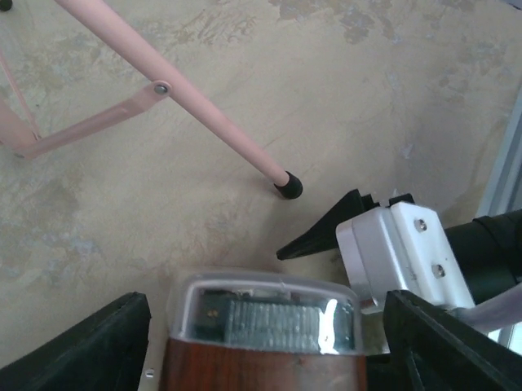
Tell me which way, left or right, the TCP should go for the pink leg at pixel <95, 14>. left
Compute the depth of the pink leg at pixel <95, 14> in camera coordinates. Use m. approx. 0.129 m
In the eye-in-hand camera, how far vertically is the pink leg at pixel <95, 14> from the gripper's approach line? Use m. up by 0.083 m
